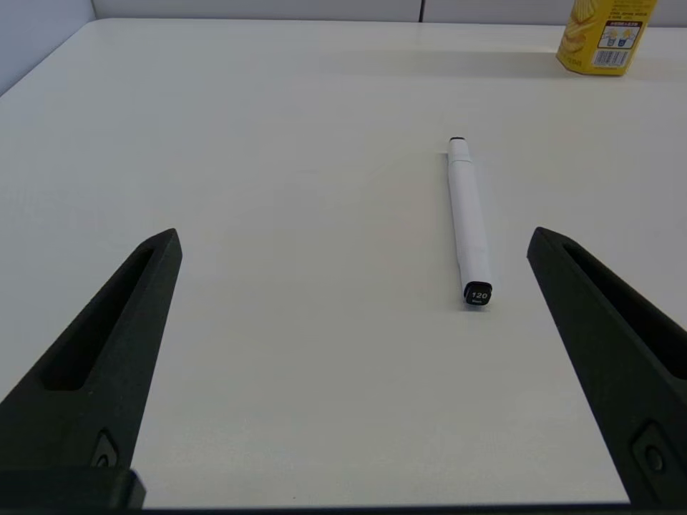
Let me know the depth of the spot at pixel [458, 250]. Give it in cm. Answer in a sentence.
The depth is 26.3 cm.
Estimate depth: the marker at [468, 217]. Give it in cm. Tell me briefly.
28.1 cm.
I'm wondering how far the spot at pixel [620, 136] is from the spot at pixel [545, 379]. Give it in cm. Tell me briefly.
Best guess: 26.8 cm.
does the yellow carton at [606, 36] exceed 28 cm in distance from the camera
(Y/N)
Y.
